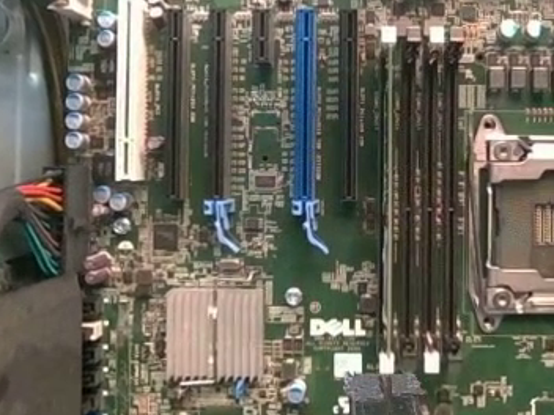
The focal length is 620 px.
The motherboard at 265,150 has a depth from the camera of 0.30 m.
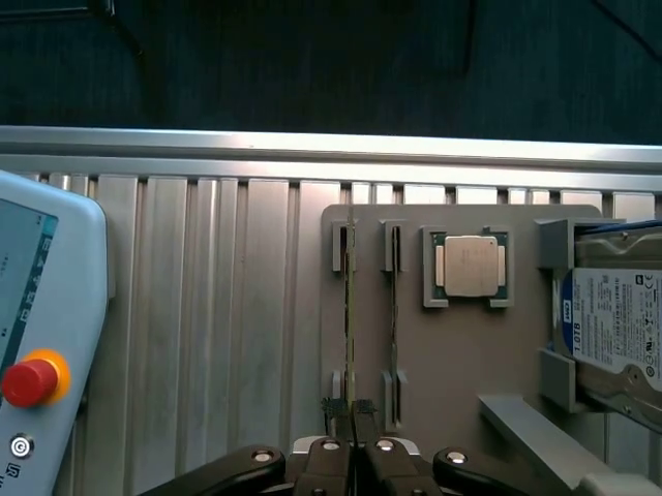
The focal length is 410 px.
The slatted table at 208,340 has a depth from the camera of 0.31 m.
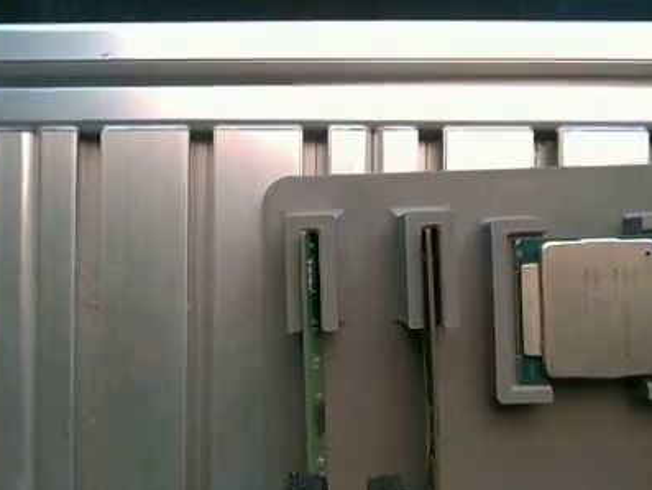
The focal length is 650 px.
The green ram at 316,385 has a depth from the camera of 0.20 m.
